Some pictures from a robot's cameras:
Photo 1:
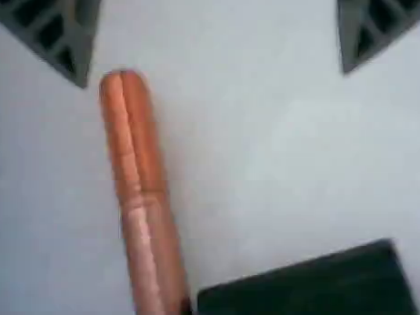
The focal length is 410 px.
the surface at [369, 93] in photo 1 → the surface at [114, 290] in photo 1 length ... 5.9 inches
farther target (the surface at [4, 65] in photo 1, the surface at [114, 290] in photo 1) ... the surface at [114, 290] in photo 1
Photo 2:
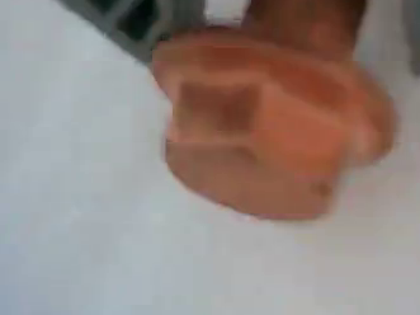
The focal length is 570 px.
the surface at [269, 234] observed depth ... 5.5 inches
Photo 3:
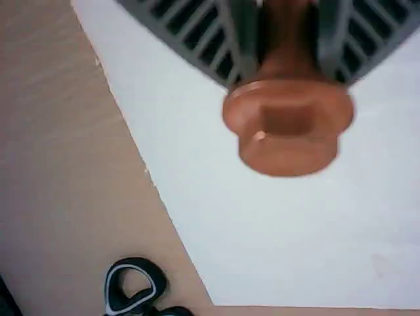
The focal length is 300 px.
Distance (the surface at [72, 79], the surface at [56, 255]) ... 6.0 inches
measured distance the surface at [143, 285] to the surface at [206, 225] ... 2.8 inches
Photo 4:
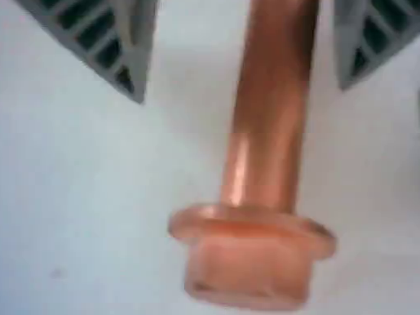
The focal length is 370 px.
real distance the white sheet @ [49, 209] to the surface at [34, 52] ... 2.2 inches
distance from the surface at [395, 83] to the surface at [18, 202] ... 5.8 inches
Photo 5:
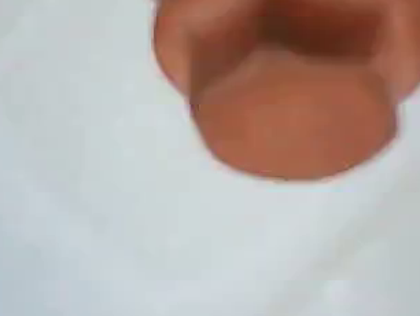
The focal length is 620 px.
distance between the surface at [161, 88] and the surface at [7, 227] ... 2.9 inches
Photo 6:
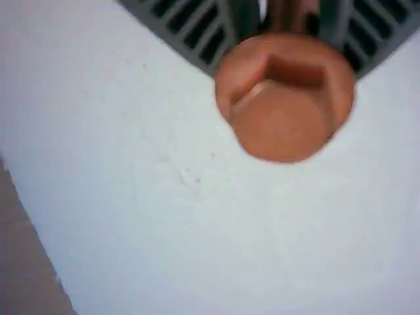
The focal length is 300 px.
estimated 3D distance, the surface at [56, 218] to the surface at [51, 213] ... 0.2 inches
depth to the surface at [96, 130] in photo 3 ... 10.7 inches
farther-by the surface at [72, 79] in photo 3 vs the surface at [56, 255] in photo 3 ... 1.8 inches
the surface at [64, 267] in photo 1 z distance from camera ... 7.8 inches
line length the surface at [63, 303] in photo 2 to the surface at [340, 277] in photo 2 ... 2.7 inches
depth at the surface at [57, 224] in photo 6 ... 8.8 inches
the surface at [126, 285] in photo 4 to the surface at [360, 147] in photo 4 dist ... 4.2 inches
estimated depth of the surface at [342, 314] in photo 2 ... 5.8 inches
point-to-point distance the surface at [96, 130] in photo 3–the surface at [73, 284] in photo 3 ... 5.1 inches
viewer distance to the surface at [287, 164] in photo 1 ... 7.5 inches
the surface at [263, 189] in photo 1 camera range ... 7.6 inches
